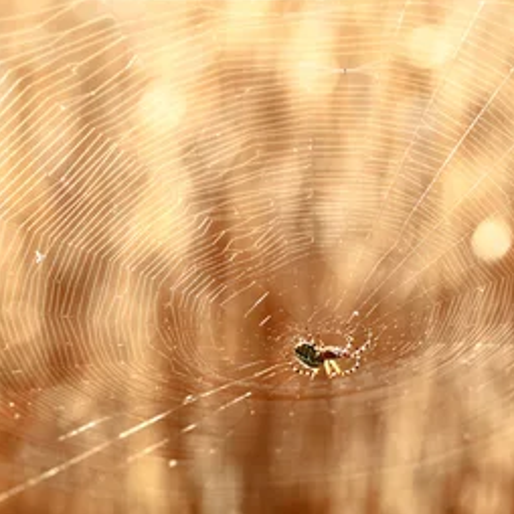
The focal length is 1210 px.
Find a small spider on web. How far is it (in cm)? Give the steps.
Position in the image: (328, 357)
Endpoints: (296, 357), (369, 347)
Size in the image = sqrt((369 - 296)^2 + (357 - 347)^2) = 74 px
Real size ≈ 1.8 cm
Distance = focal length * real size / size in the image = 1210 * 1.8 / 74 = 29.4 cm
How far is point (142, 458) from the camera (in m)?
0.280
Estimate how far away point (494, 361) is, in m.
0.274
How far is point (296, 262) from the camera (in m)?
0.277
